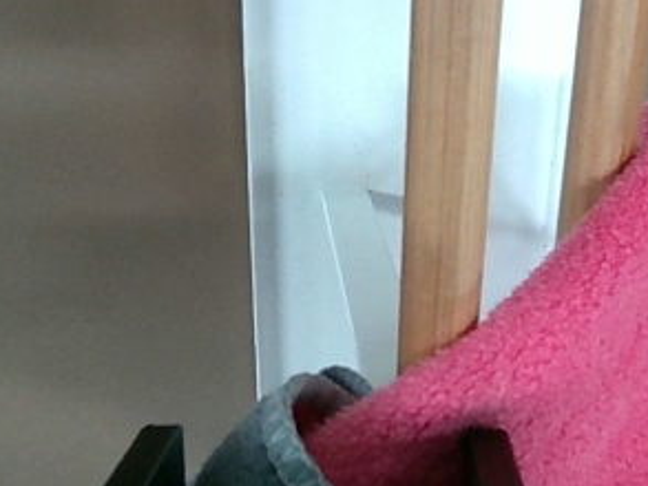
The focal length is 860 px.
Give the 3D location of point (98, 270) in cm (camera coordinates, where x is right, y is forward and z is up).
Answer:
(-7.3, 28.6, -0.8)

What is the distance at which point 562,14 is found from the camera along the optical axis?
257mm

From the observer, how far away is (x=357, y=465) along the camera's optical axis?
14.9cm

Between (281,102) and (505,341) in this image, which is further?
(281,102)

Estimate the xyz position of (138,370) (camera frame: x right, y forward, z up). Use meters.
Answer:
(-0.063, 0.305, -0.043)

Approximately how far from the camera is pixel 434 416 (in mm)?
149

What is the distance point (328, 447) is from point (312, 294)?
0.479 feet

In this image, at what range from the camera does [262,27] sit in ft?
0.827

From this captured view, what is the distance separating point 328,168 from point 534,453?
136mm

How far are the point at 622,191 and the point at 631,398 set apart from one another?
42mm

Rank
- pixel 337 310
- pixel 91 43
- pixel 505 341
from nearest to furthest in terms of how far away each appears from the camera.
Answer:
1. pixel 505 341
2. pixel 91 43
3. pixel 337 310

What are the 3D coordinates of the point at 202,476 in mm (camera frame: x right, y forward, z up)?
(-21, 157, -40)

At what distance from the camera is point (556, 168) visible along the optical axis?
282mm

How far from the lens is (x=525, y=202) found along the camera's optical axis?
11.25 inches

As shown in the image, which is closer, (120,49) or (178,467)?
(178,467)

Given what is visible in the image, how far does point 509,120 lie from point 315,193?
0.220 ft

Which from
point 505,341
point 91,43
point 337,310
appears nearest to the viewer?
point 505,341

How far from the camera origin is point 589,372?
160mm

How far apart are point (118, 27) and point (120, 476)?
0.487 feet

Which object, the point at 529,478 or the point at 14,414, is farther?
the point at 14,414

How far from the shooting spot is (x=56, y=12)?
24.8cm

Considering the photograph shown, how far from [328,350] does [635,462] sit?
5.59 inches

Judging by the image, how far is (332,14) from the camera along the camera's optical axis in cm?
25.2
